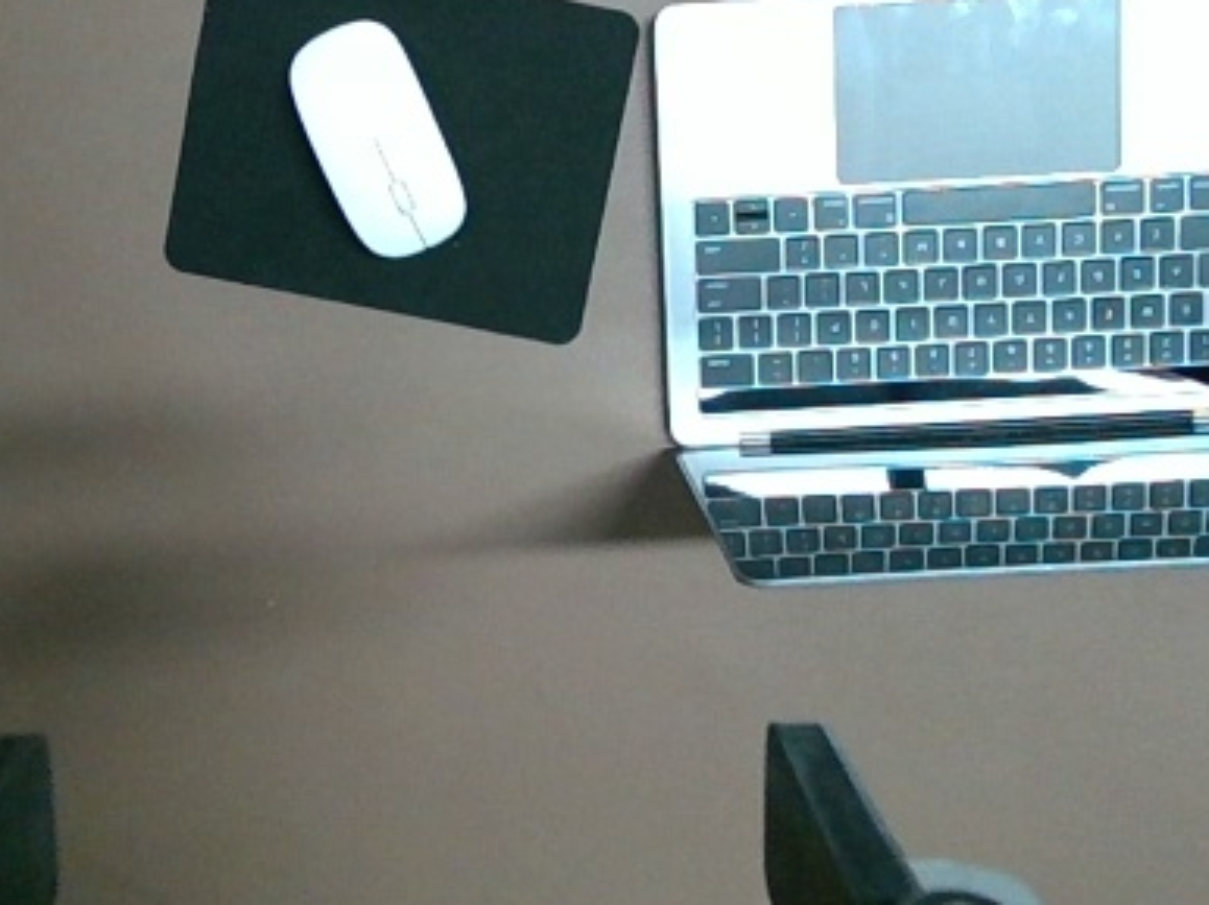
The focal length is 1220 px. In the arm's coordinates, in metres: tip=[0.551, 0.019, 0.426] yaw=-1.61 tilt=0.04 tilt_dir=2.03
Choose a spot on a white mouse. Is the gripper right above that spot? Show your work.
White mouse: pixel (368, 120)
Where the gripper would land: (506, 329)
Error right in the image ≈ -0.062 m
Error up in the image ≈ 0.101 m
Image right, in the arm's axes = (cos(yaw), sin(yaw)) = (cos(-1.61), sin(-1.61)) = (-0.039, -0.999)
Image up, in the arm's axes = (-sin(yaw), cos(yaw)) = (0.999, -0.039)
Move = error right · image right + error up · image up = -0.062 · (-0.039, -0.999) + 0.101 · (0.999, -0.039) = (0.103, 0.058) m
Goal = tip + move = (0.551, 0.019) + (0.103, 0.058) = (0.654, 0.077) m
Distance to move = √(0.103² + 0.058²) = 0.118 m
Lined up (within 0.02 m)? 0.118 ≥ 0.02, so no
